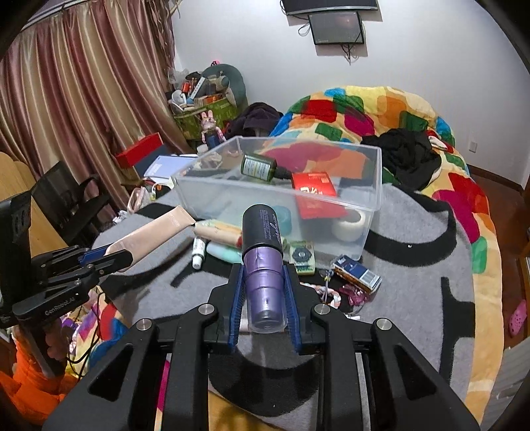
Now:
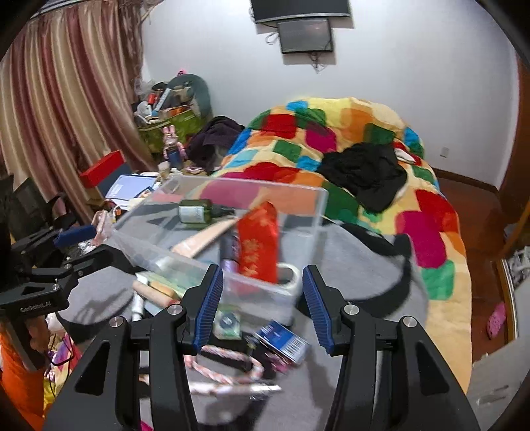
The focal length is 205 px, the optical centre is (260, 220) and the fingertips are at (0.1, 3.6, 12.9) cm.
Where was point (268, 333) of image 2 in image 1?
[343, 264]
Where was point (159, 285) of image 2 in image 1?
[225, 227]
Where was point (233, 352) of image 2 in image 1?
[310, 284]
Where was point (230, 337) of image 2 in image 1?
[305, 271]
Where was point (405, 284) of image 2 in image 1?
[451, 235]
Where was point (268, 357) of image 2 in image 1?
[344, 289]
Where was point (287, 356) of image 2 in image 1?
[363, 283]
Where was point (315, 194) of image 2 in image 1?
[371, 152]
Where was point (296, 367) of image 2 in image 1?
[370, 299]
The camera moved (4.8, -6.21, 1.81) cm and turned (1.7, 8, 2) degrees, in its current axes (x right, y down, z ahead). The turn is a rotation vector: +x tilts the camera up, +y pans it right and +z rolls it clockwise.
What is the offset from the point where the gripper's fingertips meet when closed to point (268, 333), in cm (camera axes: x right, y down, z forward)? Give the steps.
Same point in image 1: (343, 264)
Lens distortion: too large to triangulate
Estimated depth ≈ 17.4 cm
Right of the camera ≈ 0.7 cm
Down from the camera ≈ 10.8 cm
From the fingertips = (right, down, depth) - fingertips = (0.7, 10.8, 17.4) - (0.1, 3.6, 12.9) = (0.6, 7.2, 4.5) cm
Is that point where the fingertips would close? no
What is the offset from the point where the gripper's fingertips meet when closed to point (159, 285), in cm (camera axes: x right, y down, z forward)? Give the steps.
Same point in image 1: (225, 227)
Lens distortion: too large to triangulate
Estimated depth ≈ 21.7 cm
Right of the camera ≈ -12.2 cm
Down from the camera ≈ 7.9 cm
From the fingertips = (right, down, depth) - fingertips = (-12.2, 7.9, 21.7) - (0.1, 3.6, 12.9) = (-12.3, 4.3, 8.8) cm
Is that point where the fingertips would close? no
